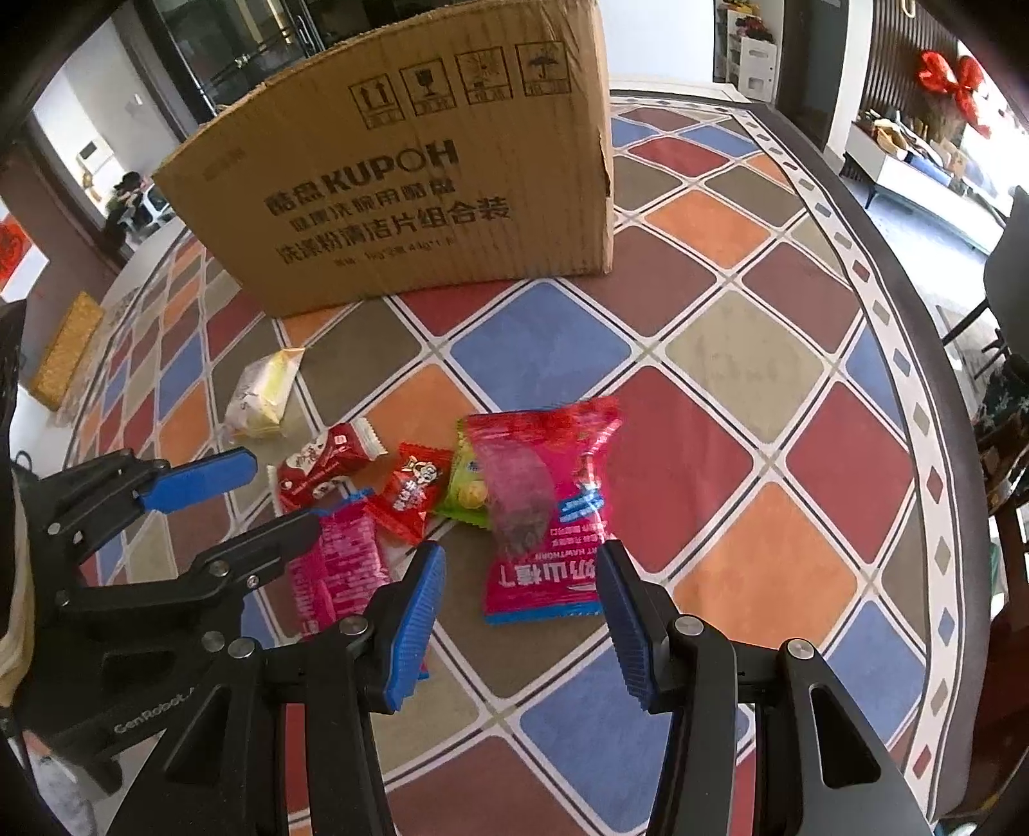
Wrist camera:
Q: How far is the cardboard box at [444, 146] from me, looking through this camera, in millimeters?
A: 125 mm
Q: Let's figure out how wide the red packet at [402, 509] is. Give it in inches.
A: 0.8 in
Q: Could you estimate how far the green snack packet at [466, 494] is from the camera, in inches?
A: 5.8 in
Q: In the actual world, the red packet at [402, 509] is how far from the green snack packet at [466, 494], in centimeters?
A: 2.7 cm
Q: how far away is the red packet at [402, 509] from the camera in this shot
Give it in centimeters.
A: 15.0 cm
